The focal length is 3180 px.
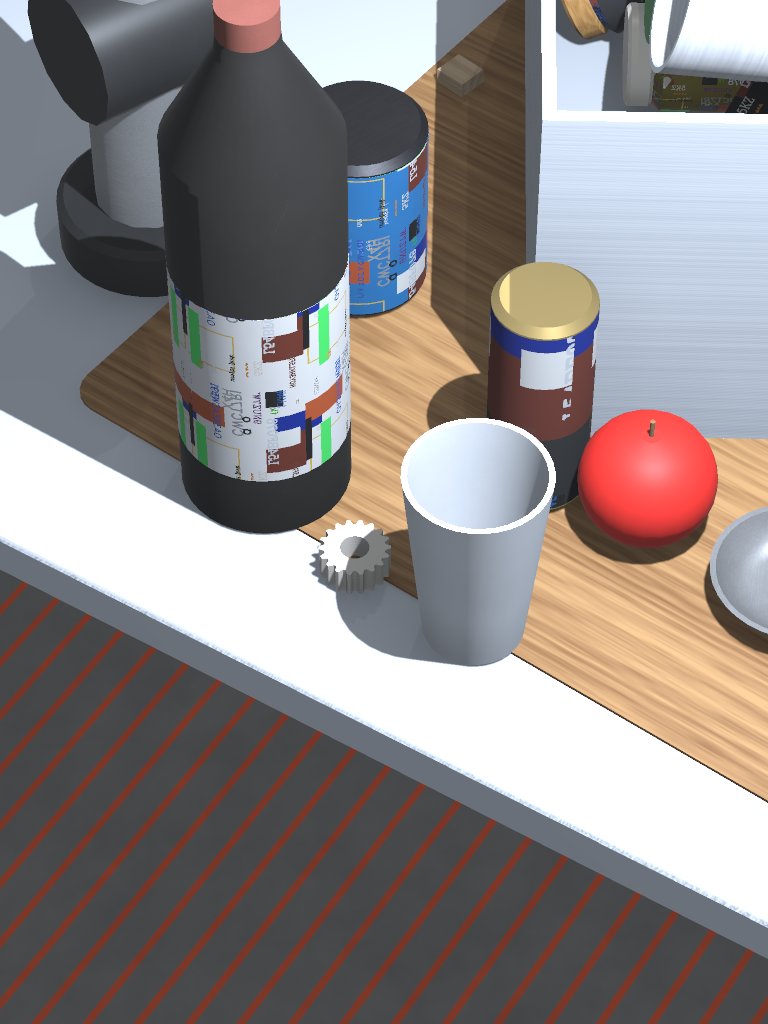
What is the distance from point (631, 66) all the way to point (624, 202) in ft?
0.87

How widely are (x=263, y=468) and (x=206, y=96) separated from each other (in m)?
0.22

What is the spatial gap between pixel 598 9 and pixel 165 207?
431 millimetres

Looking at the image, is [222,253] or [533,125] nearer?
[222,253]

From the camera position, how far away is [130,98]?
1.62 metres

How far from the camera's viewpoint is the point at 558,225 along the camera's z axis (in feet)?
5.08

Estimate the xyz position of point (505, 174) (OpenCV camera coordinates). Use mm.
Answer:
(68, -190, 1793)

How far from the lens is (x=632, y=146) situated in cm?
150.9

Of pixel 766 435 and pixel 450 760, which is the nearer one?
pixel 450 760

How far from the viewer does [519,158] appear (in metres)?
1.80

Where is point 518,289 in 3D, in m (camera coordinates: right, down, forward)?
(0.065, -0.108, 1.545)

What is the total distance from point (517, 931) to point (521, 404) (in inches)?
41.98

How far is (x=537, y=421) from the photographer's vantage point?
157.3 cm

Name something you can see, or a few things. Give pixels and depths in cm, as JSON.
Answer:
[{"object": "gear", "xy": [356, 568], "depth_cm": 158.4}, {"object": "block", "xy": [460, 75], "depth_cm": 183.0}]

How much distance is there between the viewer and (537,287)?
154.6 cm

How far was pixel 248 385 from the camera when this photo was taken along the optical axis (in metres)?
1.54

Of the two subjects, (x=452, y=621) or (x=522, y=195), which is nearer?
(x=452, y=621)

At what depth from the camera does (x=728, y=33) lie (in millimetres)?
1592
